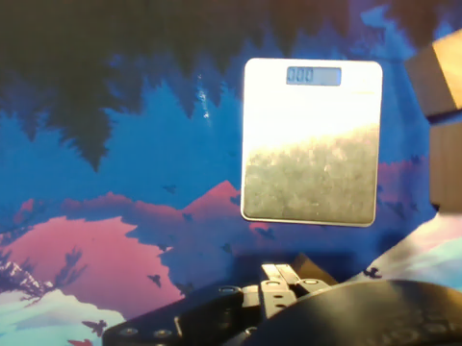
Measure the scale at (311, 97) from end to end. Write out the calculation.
Actual size: about 12.8 cm
Endpoints: (307, 222), (314, 60)
Apparent size = sqrt((314 - 307)^2 + (222 - 60)^2) = 162 px
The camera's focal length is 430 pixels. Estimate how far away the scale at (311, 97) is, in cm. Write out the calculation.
Depth = focal length * actual size / apparent size = 430 * 12.8 / 162 = 34.0 cm
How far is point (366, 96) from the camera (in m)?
0.341
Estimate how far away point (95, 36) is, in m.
0.357
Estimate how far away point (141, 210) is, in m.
0.359
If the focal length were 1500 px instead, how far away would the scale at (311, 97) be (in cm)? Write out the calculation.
Depth = focal length * actual size / apparent size = 1500 * 12.8 / 162 = 118.5 cm
